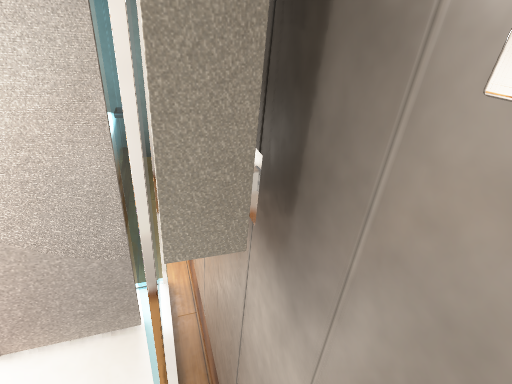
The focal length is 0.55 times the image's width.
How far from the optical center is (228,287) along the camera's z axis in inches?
44.23

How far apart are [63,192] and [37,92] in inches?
17.19

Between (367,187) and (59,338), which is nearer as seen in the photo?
(367,187)

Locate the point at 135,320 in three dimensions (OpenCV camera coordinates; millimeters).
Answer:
(-768, 819, 1839)

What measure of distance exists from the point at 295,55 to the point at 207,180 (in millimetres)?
249

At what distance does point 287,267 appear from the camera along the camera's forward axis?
1.869 feet

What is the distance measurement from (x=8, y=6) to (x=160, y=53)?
3.479 ft

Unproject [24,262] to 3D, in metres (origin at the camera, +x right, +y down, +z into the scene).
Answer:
(-1.130, 0.344, 1.408)

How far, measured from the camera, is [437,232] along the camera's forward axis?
0.25m

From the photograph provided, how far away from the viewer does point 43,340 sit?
168.0 cm

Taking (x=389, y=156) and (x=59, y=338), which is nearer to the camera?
(x=389, y=156)

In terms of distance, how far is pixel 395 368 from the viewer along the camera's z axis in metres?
0.32

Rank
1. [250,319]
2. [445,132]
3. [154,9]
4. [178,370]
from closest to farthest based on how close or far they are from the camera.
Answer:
[445,132]
[154,9]
[250,319]
[178,370]

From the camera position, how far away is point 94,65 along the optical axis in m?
1.11

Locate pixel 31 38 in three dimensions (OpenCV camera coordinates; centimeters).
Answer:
(-78.8, -53.9, 101.2)

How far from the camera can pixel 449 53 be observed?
0.23 m

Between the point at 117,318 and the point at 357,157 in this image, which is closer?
the point at 357,157

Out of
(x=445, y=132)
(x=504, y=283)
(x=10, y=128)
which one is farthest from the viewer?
(x=10, y=128)

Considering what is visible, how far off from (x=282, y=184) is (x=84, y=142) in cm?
105.1

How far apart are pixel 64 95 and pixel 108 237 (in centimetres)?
71.1

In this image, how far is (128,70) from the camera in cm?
58.9

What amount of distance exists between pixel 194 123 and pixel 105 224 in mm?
1298

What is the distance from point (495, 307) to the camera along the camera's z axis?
0.21 metres
